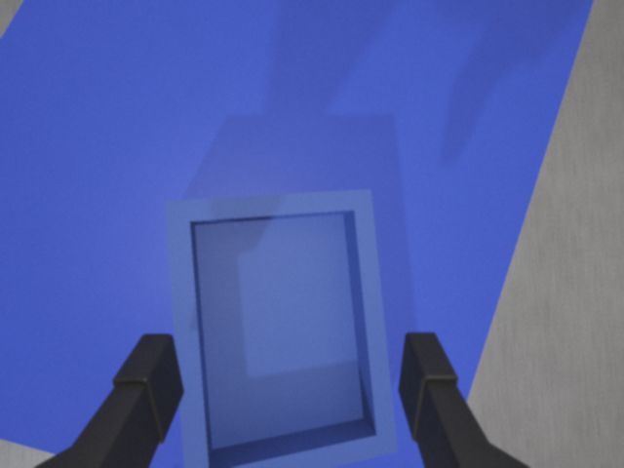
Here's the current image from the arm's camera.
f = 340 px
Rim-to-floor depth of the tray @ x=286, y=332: 14 millimetres
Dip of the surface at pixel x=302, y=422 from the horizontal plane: 0°
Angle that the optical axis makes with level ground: 77°
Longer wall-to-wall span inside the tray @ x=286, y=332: 84 millimetres
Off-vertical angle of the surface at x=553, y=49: 90°
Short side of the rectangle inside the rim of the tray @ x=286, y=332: 59 millimetres
